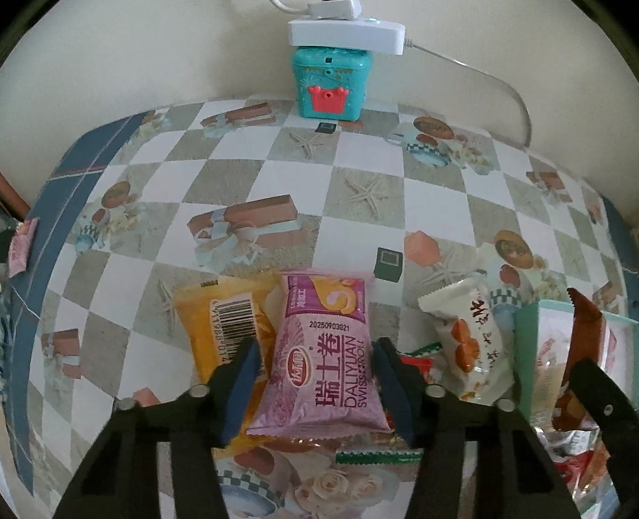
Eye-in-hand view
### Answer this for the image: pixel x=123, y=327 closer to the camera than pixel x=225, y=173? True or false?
True

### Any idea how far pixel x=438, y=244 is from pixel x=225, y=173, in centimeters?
20.4

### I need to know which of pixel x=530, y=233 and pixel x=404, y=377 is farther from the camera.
pixel x=530, y=233

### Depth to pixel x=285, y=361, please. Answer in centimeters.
10.6

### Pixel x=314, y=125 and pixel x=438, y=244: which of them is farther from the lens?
pixel x=314, y=125

